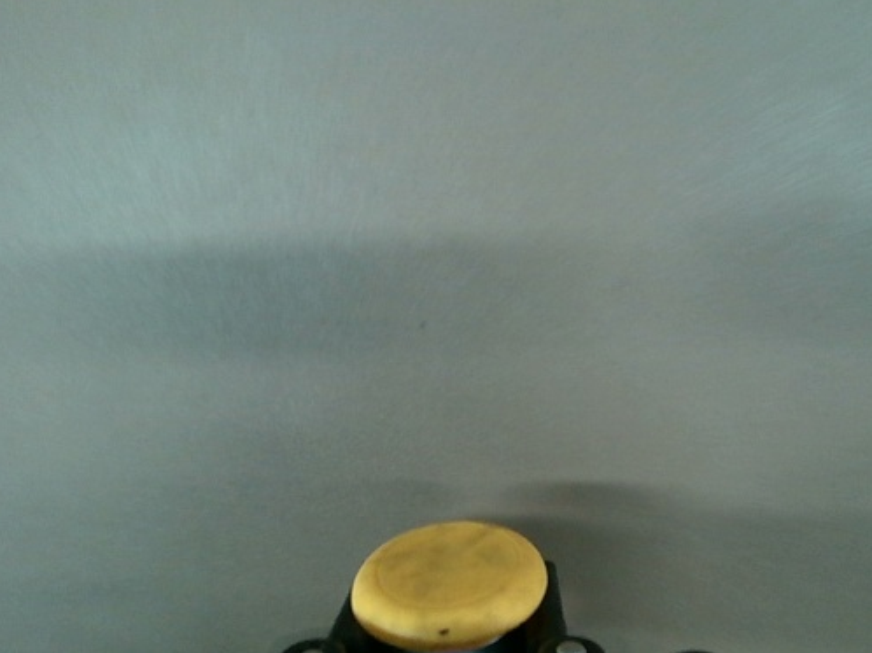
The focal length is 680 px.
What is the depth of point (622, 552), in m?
0.179
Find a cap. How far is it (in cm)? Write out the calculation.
Pixel: (450, 585)
Opposite edges: (351, 596), (547, 578)
Size in pixels = √((547 − 351)² + (596 − 578)²) = 197 px
Actual size ≈ 3.9 cm
Depth = focal length × actual size ÷ size in pixels = 680 × 3.9 ÷ 197 = 13.5 cm
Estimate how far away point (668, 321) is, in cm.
16.7
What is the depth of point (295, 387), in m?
0.186
